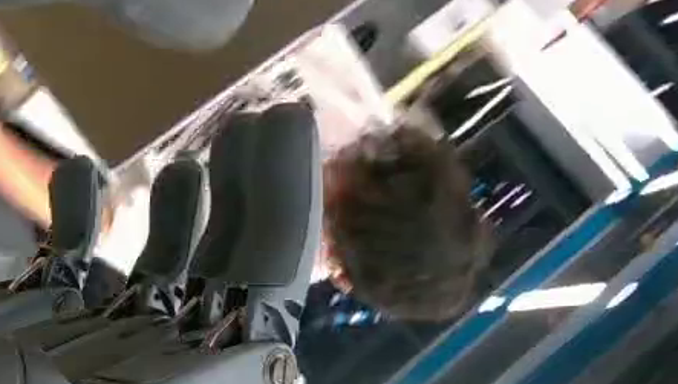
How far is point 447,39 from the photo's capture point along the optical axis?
2846 millimetres

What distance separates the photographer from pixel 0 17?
14.35 inches

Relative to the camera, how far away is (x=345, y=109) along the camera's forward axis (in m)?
1.02

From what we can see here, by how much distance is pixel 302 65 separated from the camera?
1.03 m

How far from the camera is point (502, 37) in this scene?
9.532 feet
